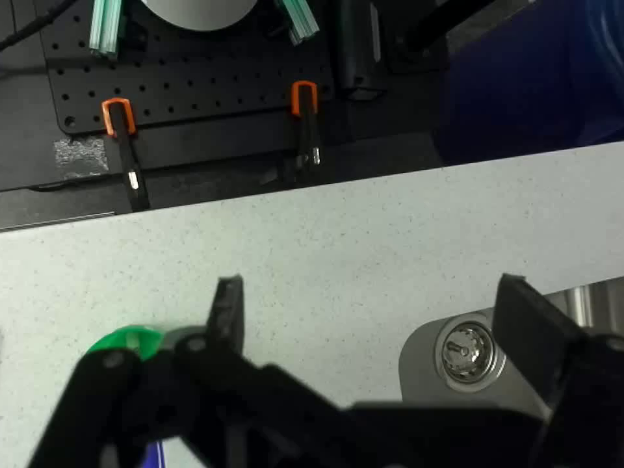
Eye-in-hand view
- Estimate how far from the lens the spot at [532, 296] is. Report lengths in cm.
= 14.5
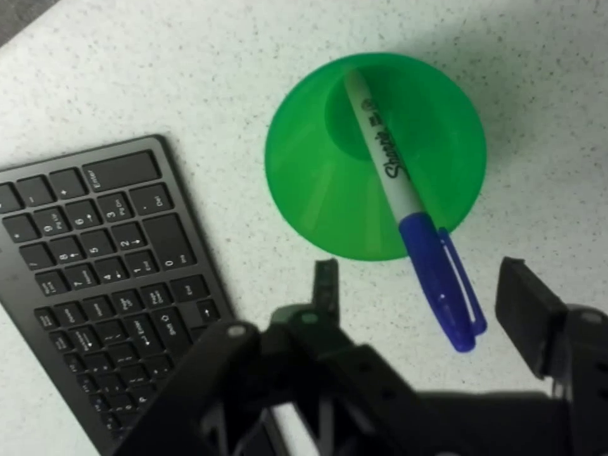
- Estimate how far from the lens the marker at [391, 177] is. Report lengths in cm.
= 18.2
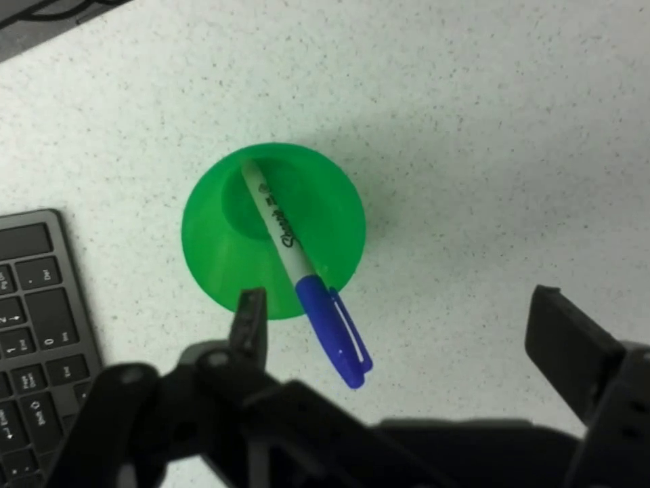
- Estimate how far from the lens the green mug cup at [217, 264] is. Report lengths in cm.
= 24.1
